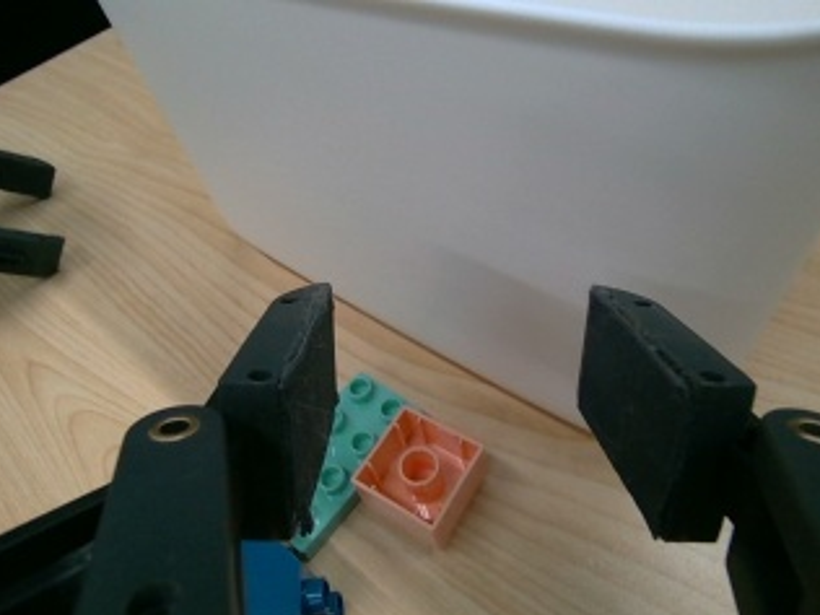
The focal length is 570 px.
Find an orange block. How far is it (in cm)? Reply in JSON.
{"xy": [424, 468], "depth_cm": 18.8}
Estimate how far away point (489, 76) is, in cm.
10.7
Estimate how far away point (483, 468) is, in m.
0.187
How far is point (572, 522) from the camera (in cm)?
18.4
